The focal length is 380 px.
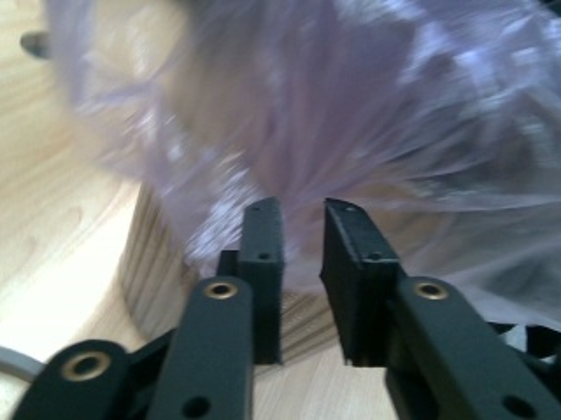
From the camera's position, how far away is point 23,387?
0.699ft

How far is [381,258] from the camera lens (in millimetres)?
78

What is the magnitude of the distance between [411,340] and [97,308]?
0.249 metres

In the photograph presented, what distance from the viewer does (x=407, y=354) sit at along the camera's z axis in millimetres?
68

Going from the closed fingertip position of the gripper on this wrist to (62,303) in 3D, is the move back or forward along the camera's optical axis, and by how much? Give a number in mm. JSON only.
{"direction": "forward", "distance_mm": 136}

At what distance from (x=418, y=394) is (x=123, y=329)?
24.1 centimetres

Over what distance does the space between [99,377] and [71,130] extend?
1.130 feet

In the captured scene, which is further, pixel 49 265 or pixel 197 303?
pixel 49 265

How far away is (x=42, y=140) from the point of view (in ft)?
1.038

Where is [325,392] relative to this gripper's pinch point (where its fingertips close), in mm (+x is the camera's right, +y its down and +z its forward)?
(29, 141, 194)

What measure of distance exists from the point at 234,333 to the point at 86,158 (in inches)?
12.64

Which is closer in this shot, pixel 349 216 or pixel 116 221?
pixel 349 216

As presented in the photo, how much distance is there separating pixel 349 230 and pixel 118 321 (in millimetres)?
227

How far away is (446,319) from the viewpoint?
0.064 metres

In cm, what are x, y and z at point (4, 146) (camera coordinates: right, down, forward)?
(-22.2, -5.2, 29.5)

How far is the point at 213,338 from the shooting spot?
2.31 inches

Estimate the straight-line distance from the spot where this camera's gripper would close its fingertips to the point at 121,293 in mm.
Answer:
209

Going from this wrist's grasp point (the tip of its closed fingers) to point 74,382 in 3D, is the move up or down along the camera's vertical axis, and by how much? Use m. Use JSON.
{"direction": "down", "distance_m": 0.017}

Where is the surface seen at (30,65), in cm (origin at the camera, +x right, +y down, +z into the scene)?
(-24.5, -14.2, 36.0)

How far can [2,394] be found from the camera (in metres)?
0.206

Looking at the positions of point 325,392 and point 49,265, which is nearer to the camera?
point 49,265

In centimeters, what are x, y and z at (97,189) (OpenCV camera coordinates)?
(-15.5, -1.7, 31.4)

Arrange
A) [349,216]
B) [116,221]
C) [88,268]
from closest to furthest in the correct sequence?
[349,216] → [88,268] → [116,221]

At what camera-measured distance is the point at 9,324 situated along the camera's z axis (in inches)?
8.92

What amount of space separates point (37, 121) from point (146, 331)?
0.705ft

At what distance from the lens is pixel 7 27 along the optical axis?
0.376m

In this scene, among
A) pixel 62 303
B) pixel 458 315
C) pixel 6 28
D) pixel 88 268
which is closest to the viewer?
pixel 458 315
